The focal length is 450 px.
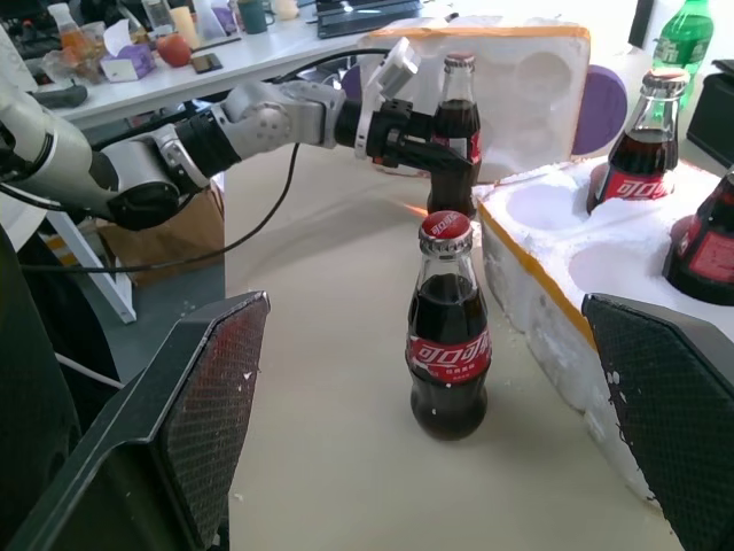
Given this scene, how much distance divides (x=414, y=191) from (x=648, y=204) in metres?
0.292

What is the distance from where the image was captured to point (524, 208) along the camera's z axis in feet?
1.247

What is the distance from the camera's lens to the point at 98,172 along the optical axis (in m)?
0.400

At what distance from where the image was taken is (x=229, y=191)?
64.5cm

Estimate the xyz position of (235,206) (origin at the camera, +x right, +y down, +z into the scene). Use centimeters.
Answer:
(-17.1, -9.2, 61.4)

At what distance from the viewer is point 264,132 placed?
0.438 m

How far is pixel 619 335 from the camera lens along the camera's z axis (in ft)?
0.290

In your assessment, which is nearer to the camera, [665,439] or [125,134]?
[665,439]

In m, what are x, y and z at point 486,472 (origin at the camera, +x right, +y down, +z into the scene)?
(0.088, 0.139, 0.315)

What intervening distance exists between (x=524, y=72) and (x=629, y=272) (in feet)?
0.851

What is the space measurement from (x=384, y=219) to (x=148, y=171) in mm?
263

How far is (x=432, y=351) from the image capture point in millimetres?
274

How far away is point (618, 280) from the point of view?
0.324m

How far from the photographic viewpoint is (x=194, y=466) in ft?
0.208

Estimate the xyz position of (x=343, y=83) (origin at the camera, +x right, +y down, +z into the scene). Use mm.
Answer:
(-22, -231, 547)

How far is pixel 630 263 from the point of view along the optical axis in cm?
32.5

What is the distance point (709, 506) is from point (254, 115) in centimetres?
43.6

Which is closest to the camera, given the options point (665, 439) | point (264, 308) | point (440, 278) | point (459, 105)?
point (665, 439)

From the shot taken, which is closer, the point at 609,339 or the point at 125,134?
the point at 609,339

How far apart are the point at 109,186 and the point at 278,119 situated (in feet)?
0.544

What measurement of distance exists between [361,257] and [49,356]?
0.982ft

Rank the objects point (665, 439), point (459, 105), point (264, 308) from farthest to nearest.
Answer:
point (459, 105), point (264, 308), point (665, 439)

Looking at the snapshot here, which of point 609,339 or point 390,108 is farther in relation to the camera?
point 390,108
